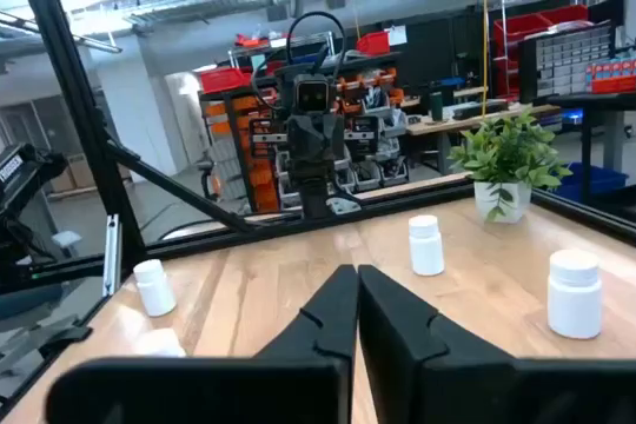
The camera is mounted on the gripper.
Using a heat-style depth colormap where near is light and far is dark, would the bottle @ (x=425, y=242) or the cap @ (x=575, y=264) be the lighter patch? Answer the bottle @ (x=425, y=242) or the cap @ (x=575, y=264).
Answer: The cap
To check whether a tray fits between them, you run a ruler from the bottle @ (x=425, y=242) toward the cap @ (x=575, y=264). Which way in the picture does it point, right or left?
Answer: Right
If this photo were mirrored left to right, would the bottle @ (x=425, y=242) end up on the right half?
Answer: No
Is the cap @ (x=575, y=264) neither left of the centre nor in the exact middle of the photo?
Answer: Yes
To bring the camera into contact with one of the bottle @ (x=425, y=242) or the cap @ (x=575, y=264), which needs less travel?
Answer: The cap
